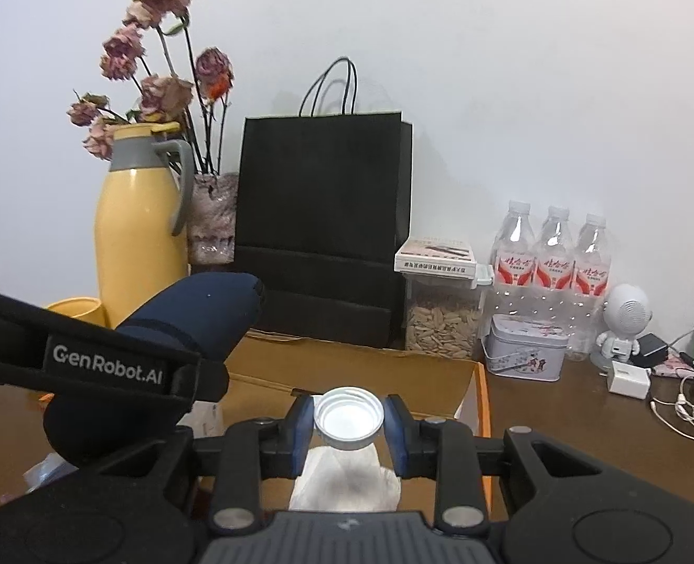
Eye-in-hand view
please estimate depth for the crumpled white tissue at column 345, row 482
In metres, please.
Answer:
0.246 metres
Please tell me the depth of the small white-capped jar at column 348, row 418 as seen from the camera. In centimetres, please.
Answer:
13.7 centimetres
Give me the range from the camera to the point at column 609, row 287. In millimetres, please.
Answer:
522 millimetres
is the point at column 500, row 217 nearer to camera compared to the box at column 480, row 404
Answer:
nope
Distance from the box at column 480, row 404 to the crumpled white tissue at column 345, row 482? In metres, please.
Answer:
0.120 metres
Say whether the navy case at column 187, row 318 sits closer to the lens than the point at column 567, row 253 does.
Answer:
yep
